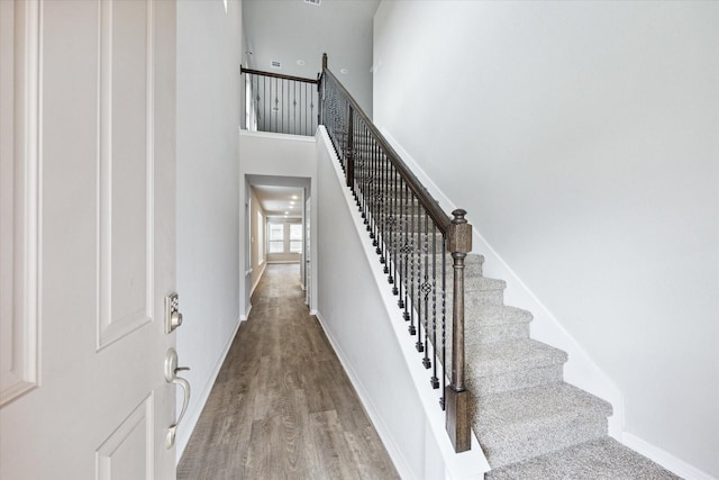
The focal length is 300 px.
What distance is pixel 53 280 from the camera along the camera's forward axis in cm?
42

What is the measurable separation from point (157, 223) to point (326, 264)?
308 cm

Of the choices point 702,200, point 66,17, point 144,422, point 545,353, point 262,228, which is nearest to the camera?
point 66,17

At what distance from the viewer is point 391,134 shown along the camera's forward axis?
14.5 ft

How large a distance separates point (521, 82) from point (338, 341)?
276 centimetres

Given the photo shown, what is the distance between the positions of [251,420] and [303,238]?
188 inches

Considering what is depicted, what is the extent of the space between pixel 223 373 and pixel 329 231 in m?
1.77

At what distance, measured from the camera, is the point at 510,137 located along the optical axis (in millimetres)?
2322

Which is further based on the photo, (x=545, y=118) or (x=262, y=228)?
(x=262, y=228)

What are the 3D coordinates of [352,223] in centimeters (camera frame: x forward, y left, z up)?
(260, 6, 14)

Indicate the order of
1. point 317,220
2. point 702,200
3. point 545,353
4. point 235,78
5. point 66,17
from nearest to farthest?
point 66,17
point 702,200
point 545,353
point 235,78
point 317,220

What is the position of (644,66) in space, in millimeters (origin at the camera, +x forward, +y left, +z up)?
(1513, -1419, 862)

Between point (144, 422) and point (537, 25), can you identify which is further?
point (537, 25)

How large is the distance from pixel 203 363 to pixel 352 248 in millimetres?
1401

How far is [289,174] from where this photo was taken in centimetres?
430

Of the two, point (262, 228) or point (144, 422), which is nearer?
point (144, 422)

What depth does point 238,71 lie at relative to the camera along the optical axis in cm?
395

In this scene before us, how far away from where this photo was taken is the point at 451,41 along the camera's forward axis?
3.07 m

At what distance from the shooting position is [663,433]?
143 centimetres

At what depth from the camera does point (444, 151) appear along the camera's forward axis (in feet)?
10.4

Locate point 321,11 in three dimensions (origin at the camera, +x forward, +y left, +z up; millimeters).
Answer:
(4762, 590, 3578)

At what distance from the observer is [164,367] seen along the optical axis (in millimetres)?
750

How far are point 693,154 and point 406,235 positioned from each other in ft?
4.38
